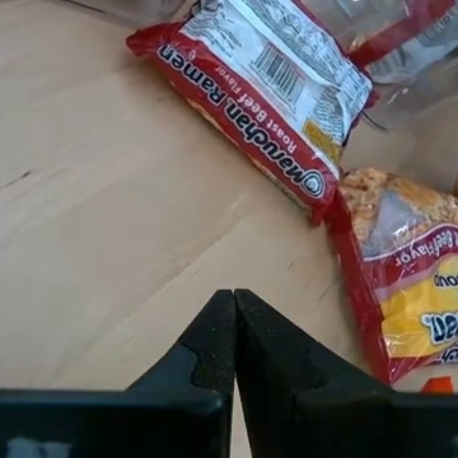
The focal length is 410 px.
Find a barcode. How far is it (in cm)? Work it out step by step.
Location: (274, 65)
Endpoints: (261, 54), (299, 92)
Span in pixels = √((299 - 261)² + (92 - 54)²) = 54 px
Physical span ≈ 2.9 cm
Depth = focal length · physical span / span in pixels = 410 · 2.9 / 54 = 22.0 cm
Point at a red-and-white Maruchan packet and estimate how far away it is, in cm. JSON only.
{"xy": [248, 57], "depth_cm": 21.1}
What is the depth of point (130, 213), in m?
0.179
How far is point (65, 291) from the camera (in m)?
0.153
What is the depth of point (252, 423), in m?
0.083
